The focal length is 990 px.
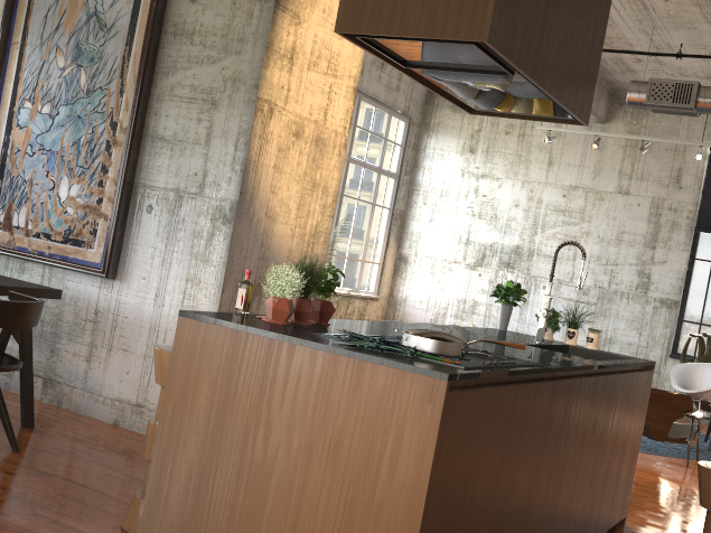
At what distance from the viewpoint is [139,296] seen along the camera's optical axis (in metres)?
7.60

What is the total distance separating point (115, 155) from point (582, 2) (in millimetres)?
4209

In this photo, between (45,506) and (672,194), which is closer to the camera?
(45,506)

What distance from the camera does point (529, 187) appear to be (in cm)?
1787

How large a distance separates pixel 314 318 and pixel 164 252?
291 cm

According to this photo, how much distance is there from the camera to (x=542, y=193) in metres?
17.8

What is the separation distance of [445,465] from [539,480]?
1457mm

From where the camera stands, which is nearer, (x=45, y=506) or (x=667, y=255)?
(x=45, y=506)

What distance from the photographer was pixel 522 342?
676 centimetres

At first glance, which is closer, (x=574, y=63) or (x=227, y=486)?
(x=227, y=486)

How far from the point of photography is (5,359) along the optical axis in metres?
6.18

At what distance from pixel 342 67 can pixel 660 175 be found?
10063 millimetres

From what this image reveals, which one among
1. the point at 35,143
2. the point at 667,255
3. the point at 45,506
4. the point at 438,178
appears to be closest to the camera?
the point at 45,506

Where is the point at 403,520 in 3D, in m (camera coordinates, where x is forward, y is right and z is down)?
(3.70, 0.18, 0.94)

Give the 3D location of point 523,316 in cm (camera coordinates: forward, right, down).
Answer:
(1775, 297, 88)

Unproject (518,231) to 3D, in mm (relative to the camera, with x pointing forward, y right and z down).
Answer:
(17894, 2917, -632)

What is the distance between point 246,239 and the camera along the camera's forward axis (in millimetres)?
7448

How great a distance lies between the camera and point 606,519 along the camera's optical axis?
6865 millimetres

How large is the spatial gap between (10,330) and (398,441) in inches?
141

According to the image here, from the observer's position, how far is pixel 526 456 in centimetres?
480

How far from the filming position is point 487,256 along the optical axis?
59.4ft

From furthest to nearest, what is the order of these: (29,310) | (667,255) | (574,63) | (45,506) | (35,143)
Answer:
(667,255)
(35,143)
(29,310)
(45,506)
(574,63)

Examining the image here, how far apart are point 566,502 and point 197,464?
8.17 feet
